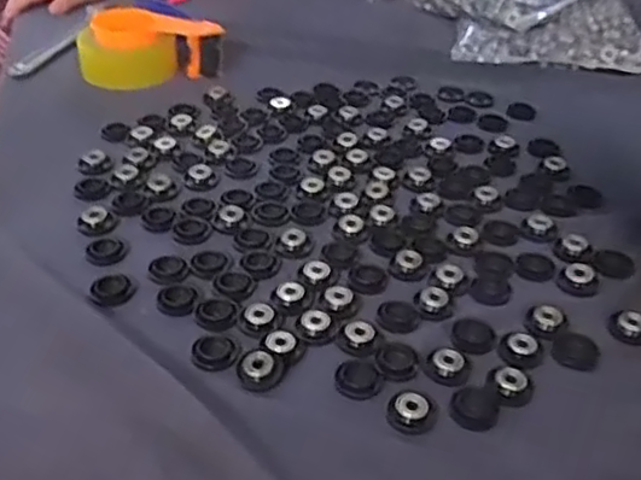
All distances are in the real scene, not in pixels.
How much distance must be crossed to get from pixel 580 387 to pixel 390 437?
147 mm

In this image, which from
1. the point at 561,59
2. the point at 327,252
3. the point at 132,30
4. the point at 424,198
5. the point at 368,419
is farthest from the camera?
the point at 561,59

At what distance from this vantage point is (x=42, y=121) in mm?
800

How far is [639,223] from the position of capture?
0.686 meters

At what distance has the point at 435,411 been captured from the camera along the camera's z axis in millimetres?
515

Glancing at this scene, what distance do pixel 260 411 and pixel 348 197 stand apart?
26.0 centimetres

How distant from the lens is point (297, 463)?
1.520ft

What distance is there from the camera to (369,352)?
554 mm

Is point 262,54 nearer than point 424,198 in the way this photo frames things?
No

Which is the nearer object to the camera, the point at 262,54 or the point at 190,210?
the point at 190,210

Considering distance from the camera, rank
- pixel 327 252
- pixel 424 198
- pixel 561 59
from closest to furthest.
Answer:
pixel 327 252, pixel 424 198, pixel 561 59

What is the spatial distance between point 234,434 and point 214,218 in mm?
243

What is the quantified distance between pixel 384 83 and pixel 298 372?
489 millimetres

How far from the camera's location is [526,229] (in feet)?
2.252

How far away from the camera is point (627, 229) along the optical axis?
2.240ft

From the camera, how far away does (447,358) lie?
543 mm

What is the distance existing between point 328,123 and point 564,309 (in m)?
0.343

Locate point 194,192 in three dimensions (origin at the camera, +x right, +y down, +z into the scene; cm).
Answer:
(-11.8, -4.5, 70.7)

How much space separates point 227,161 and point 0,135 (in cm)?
22.9

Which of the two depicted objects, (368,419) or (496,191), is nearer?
(368,419)

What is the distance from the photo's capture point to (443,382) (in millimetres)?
538

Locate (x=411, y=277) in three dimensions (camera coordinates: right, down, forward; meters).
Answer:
(0.074, 0.031, 0.625)

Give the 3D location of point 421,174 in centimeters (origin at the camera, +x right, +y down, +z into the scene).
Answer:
(10.0, -6.5, 74.6)
